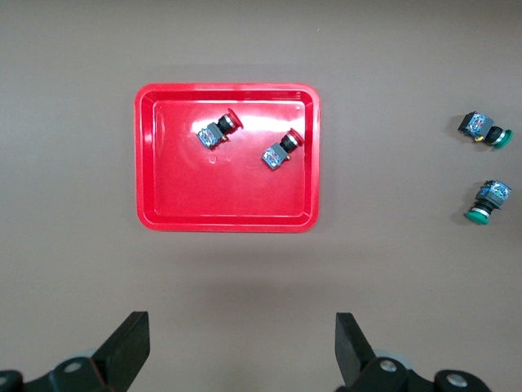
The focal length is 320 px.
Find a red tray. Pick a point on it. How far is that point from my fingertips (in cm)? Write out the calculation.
Where the fingertips would meet: at (243, 319), depth: about 16.4 cm
Red tray: at (192, 188), depth: about 59.8 cm
Forward = object depth - fingertip depth = 59.8 - 16.4 = 43.4 cm
Right of the fingertips: about -12.3 cm
Down from the fingertips: about -8.4 cm
Distance = sqrt(forward^2 + right^2 + down^2) = sqrt(43.4^2 + (-12.3)^2 + (-8.4)^2) = 45.9 cm
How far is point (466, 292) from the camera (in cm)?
60.6
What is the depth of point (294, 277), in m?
0.609
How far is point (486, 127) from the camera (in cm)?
55.7
